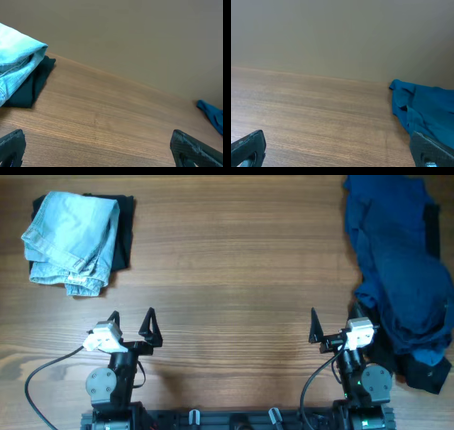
Input: Is it the point at 18,107 or the point at 160,49 that's closer to the camera?
Output: The point at 18,107.
Input: Is the black garment at 30,86 in front of the point at 130,27, as seen from the camera? True or false?
Output: True.
Input: Tell me how far into the scene the point at 92,11 sits, measured from the camera.
Output: 20.3 inches.
Input: camera distance: the point at 121,106 less than the point at 213,113? True or false?
Output: True.
Input: What depth does the camera see the point at 58,7 at?
Output: 19.5 inches.
Input: How distant is the point at 160,49 from the black garment at 30,86?
Output: 19.7 inches.
